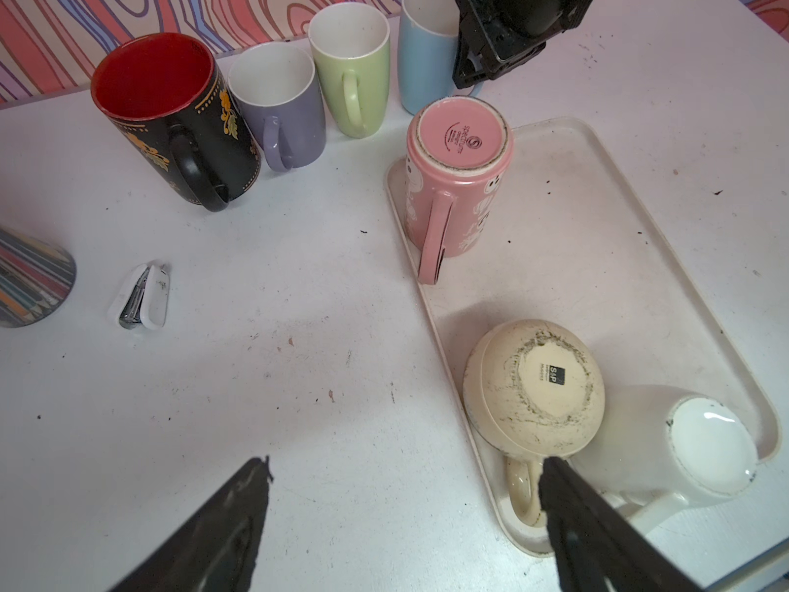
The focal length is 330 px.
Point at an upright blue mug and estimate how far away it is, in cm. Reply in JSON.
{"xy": [422, 56], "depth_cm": 34.4}
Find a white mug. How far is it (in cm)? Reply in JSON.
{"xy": [687, 445], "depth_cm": 19.7}
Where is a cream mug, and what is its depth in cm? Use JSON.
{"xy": [532, 385], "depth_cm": 22.1}
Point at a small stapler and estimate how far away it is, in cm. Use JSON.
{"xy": [143, 294], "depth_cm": 31.2}
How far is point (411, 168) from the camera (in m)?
0.273
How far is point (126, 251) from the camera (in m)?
0.352
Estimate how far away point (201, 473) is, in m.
0.279
